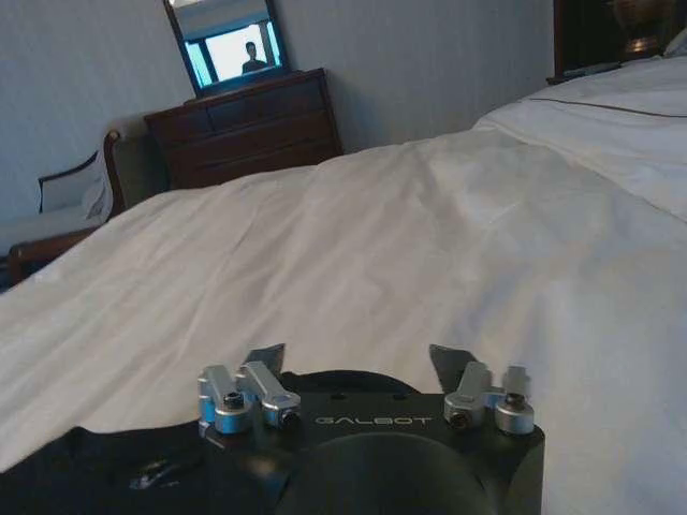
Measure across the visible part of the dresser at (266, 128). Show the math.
True size ≈ 110.7 cm
Edge pixels: (165, 158), (332, 110)
Size in pixels = √((332 - 165)² + (158 - 110)²) = 174 px
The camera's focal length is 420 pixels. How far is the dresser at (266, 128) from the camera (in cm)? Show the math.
Depth = focal length × true size / size in pixels = 420 × 110.7 / 174 = 267.2 cm
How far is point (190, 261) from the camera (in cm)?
68.2
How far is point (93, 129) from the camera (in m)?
3.055
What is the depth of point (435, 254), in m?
0.517
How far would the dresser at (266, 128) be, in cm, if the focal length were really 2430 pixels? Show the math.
Depth = focal length × true size / size in pixels = 2430 × 110.7 / 174 = 1546.0 cm
